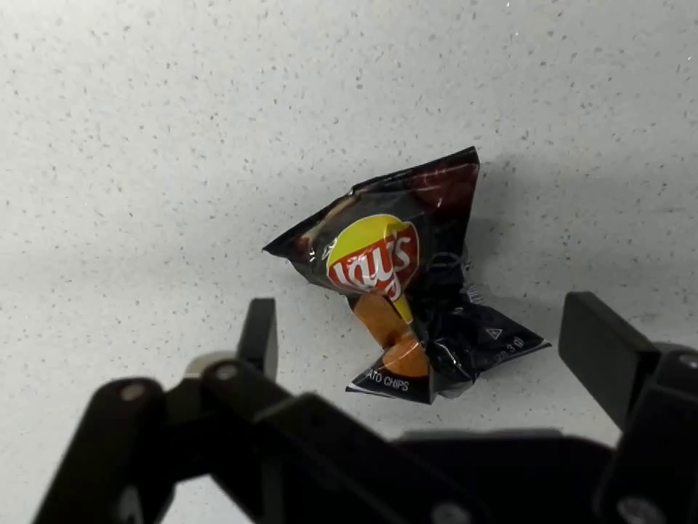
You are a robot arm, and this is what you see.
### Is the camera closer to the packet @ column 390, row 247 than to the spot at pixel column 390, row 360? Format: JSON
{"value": true}

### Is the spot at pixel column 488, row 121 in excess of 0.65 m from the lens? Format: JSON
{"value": false}

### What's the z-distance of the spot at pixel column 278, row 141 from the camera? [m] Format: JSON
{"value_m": 0.309}

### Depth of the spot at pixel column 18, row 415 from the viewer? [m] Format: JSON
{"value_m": 0.375}

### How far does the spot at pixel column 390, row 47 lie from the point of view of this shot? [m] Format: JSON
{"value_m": 0.292}

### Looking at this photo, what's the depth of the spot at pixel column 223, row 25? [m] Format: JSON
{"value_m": 0.287}

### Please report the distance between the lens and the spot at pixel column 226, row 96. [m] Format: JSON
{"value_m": 0.300}

